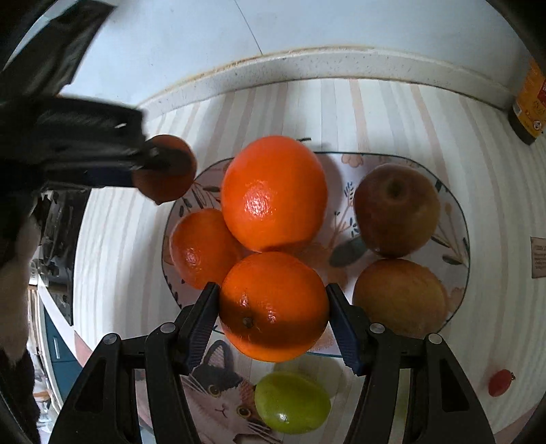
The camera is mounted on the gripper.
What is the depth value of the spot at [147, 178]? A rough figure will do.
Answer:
5 in
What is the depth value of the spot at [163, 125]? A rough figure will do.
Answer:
12 in
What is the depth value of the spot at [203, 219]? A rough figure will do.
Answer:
6 in
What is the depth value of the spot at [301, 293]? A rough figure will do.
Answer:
4 in
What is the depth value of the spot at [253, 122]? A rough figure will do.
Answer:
9 in
